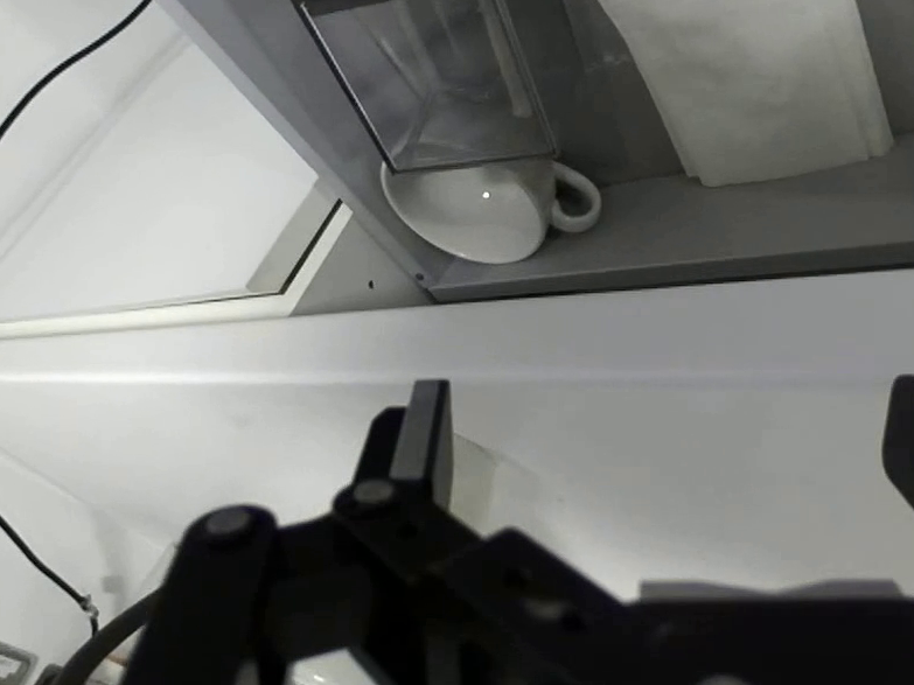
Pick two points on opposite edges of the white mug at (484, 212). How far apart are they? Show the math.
True size ≈ 11.8 cm
Edge pixels: (402, 217), (600, 207)
Size in pixels = √((600 − 402)² + (217 − 207)²) = 198 px
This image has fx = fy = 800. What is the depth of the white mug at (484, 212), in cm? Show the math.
Depth = focal length × true size / size in pixels = 800 × 11.8 / 198 = 47.7 cm
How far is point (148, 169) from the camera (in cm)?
72.4
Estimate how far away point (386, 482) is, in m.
0.120
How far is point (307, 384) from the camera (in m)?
0.345
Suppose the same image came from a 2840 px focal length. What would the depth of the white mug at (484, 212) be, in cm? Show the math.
Depth = focal length × true size / size in pixels = 2840 × 11.8 / 198 = 169.3 cm
